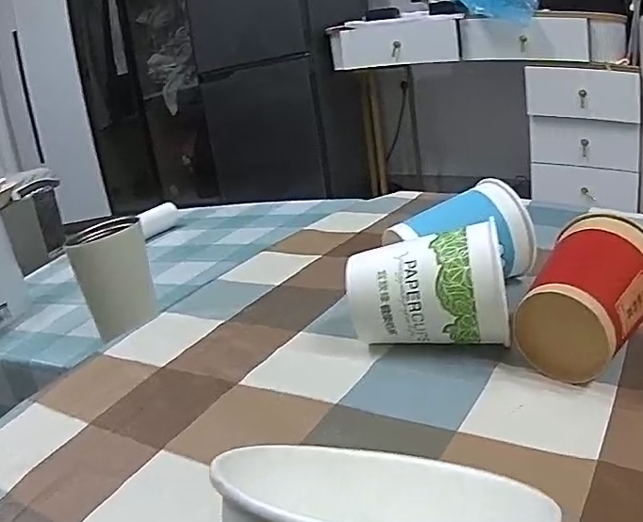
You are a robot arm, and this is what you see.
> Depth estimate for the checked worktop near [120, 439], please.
30 centimetres
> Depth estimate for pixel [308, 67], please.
207 centimetres
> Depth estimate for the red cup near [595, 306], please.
27 centimetres
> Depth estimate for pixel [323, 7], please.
209 centimetres
